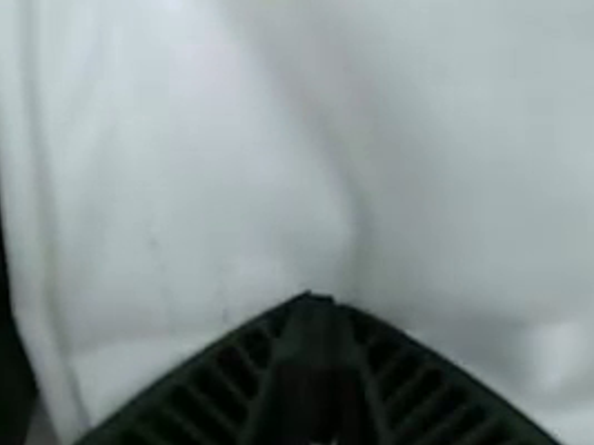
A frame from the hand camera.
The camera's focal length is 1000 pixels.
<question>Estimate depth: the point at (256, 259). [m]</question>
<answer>The depth is 0.132 metres.</answer>
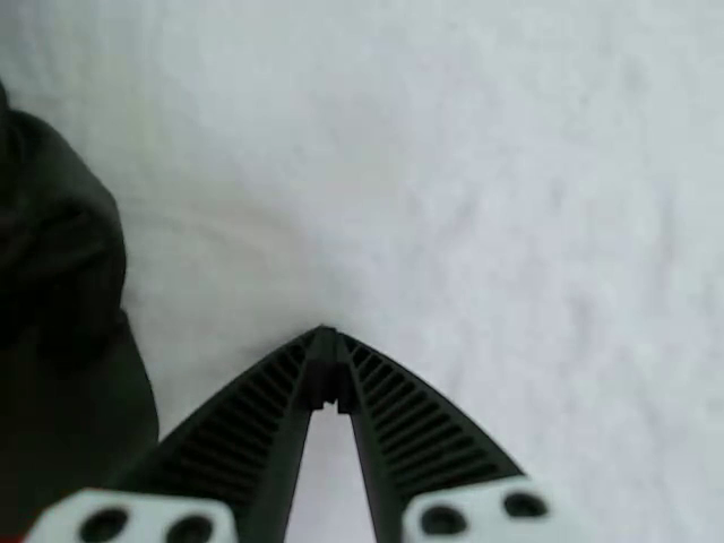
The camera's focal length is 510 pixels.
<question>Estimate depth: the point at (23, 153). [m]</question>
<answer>The depth is 0.088 metres.</answer>
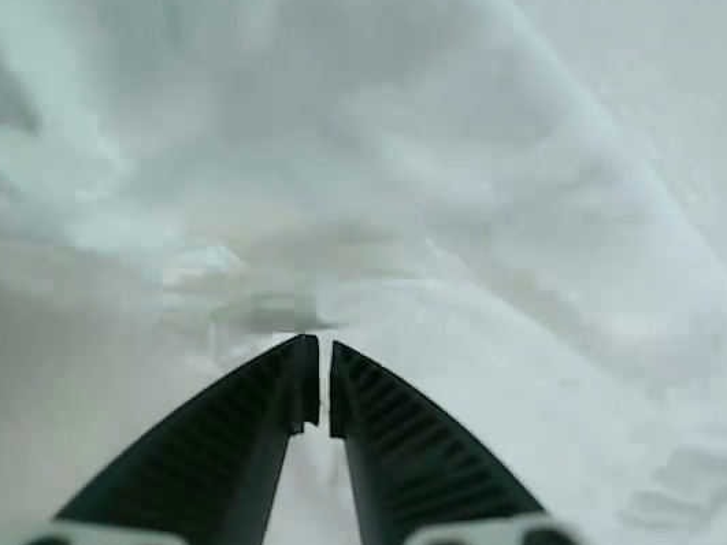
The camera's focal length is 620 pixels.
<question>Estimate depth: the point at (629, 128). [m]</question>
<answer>The depth is 0.157 metres.</answer>
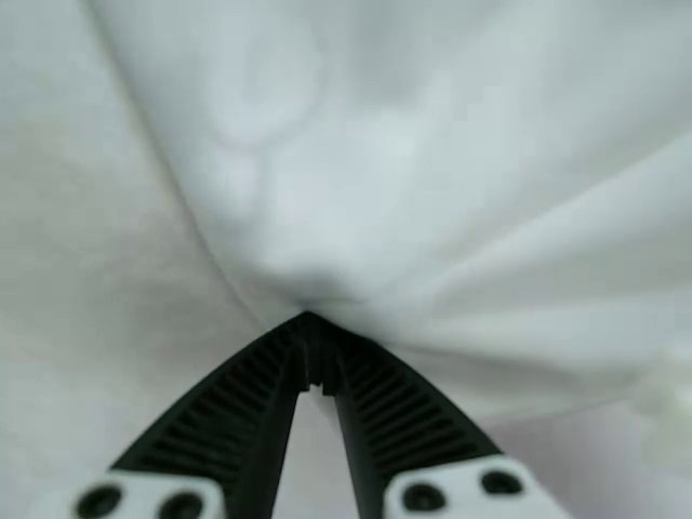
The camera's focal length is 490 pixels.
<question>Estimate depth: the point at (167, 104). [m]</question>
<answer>The depth is 0.111 metres.</answer>
